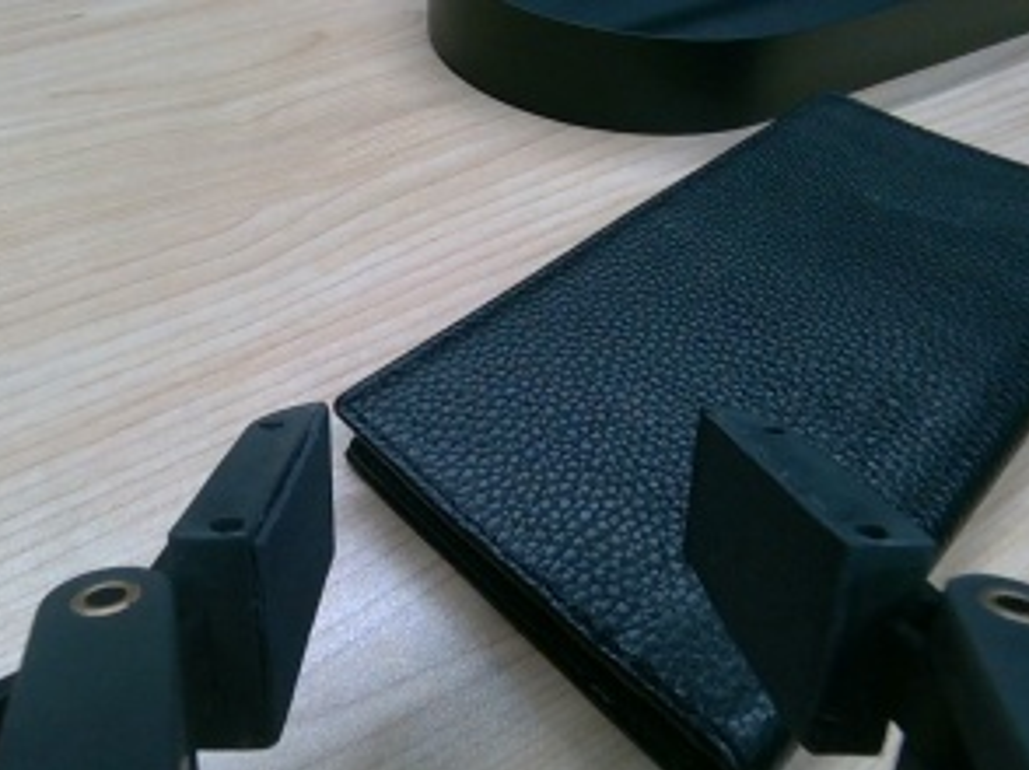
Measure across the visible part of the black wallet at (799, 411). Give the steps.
Actual size ≈ 9.8 cm
Opposite edges: (580, 247), (955, 528)
Size in the image = sqrt((955 - 580)^2 + (528 - 247)^2) = 469 px
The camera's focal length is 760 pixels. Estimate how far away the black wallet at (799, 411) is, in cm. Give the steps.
Distance from the camera = focal length * actual size / size in the image = 760 * 9.8 / 469 = 15.9 cm
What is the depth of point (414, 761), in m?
0.12
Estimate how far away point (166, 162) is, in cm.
22.6
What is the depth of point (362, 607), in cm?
13.7
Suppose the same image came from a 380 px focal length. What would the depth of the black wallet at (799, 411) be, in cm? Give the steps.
Distance from the camera = focal length * actual size / size in the image = 380 * 9.8 / 469 = 7.9 cm
